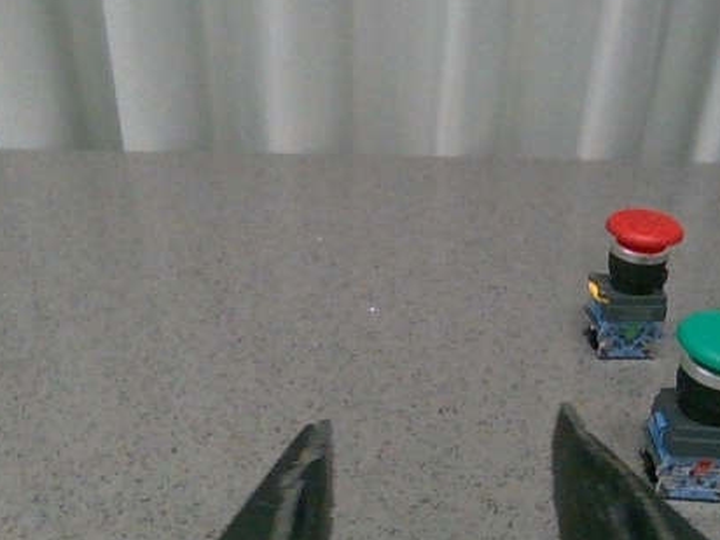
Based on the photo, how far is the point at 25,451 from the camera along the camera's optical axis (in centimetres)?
31.5

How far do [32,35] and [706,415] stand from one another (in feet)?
2.12

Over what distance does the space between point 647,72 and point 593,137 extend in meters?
0.07

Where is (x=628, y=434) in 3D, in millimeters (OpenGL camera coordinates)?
(128, -78, -327)

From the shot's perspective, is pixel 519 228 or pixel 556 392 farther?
pixel 519 228

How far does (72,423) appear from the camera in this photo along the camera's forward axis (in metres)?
0.33

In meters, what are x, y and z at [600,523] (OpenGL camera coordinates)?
(0.028, -0.029, -0.079)

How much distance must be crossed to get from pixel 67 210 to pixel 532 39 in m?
0.43

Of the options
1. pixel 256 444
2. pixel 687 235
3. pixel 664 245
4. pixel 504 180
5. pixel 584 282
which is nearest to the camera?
pixel 256 444

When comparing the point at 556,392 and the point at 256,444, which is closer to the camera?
the point at 256,444

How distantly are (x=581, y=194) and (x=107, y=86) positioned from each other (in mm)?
458

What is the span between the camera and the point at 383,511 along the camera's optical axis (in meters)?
0.28

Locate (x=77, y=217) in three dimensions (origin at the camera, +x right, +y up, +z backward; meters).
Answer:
(-0.220, 0.041, -0.546)

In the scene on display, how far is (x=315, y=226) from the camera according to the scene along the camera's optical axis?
20.91 inches

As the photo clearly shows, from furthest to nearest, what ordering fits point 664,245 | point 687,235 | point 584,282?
point 687,235 > point 584,282 > point 664,245

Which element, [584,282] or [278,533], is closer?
[278,533]

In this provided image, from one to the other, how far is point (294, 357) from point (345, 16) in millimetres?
390

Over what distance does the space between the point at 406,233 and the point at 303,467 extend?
1.457ft

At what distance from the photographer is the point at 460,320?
0.41 m

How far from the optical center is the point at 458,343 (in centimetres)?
39.3

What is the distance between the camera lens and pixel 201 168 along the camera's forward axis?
2.114ft

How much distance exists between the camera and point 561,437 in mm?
93

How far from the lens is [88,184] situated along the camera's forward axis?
1.989ft
